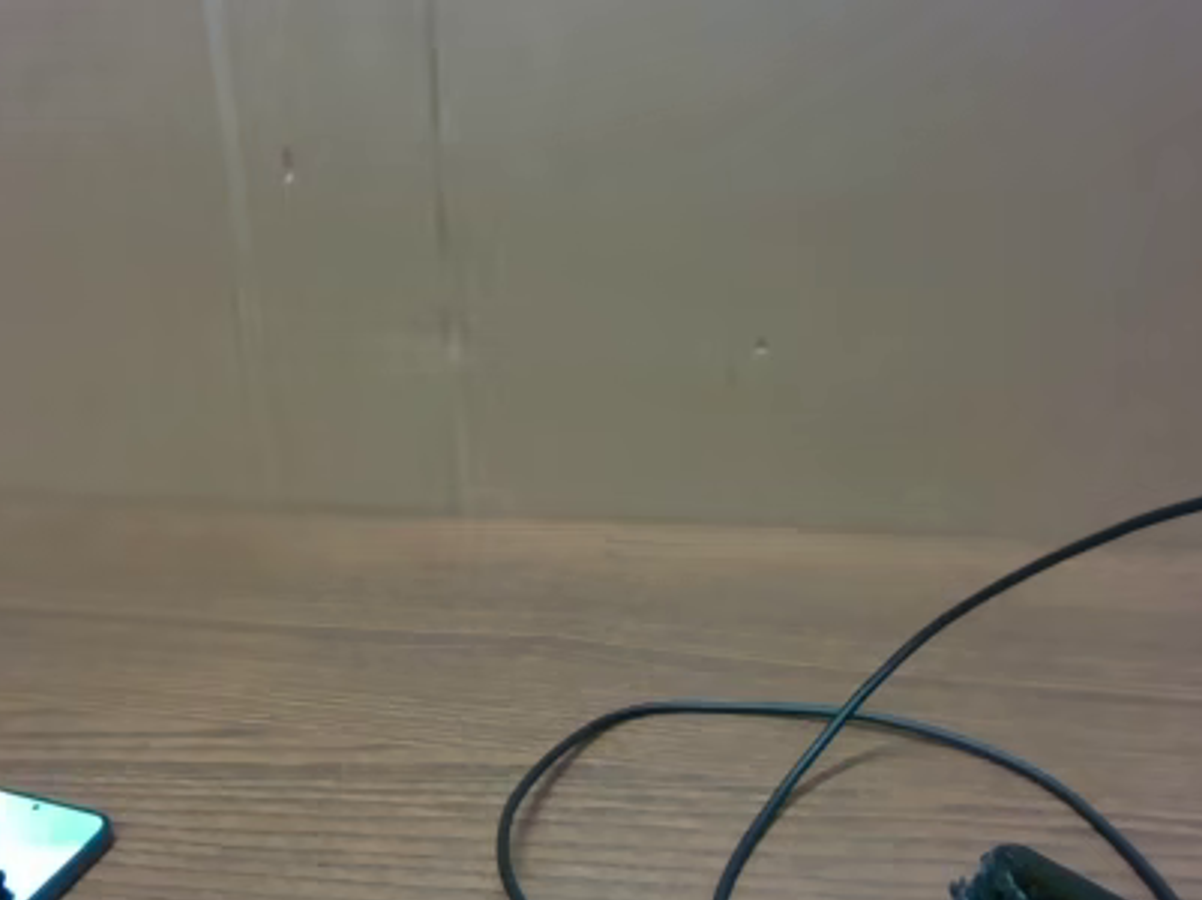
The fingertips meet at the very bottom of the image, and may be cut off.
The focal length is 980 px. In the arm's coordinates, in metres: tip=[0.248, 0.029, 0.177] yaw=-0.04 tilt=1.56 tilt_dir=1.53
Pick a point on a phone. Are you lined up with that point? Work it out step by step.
Phone: pixel (46, 838)
Spot straight below the gripper: below the picture
Error right in the picture ≈ -0.183 m
Error up in the picture ≈ 0.218 m
Picture right, in the arm's axes = (cos(yaw), sin(yaw)) = (cos(-0.04), sin(-0.04)) = (0.999, -0.040)
Picture up, in the arm's axes = (-sin(yaw), cos(yaw)) = (0.040, 0.999)
Move = error right * picture right + error up * picture up = -0.183 * (0.999, -0.040) + 0.218 * (0.040, 0.999) = (-0.174, 0.225) m
New position = tip + move = (0.248, 0.029) + (-0.174, 0.225) = (0.074, 0.254) m
Distance to move = sqrt((-0.174)^2 + 0.225^2) = 0.284 m
Lined up (within 0.02 m)? 0.284 >= 0.02, so no
